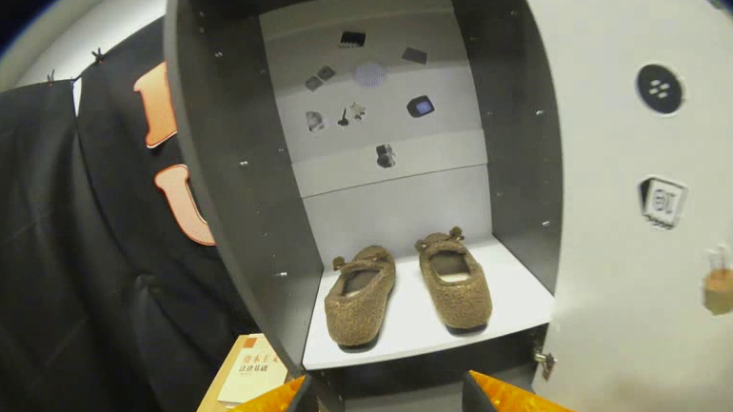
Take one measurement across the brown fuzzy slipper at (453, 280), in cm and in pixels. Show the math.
Physical span ≈ 7.0 cm
Edges: (429, 291), (481, 269)
Span in the image = √((481 − 429)² + (291 − 269)²) = 56 px
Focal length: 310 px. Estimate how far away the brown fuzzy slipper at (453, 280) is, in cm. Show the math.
Depth = focal length × physical span / span in the image = 310 × 7.0 / 56 = 38.8 cm
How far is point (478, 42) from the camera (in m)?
0.35
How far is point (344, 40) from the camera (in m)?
0.39
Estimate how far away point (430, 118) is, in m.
0.47
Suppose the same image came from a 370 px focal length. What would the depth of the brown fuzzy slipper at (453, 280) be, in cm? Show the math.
Depth = focal length × physical span / span in the image = 370 × 7.0 / 56 = 46.2 cm
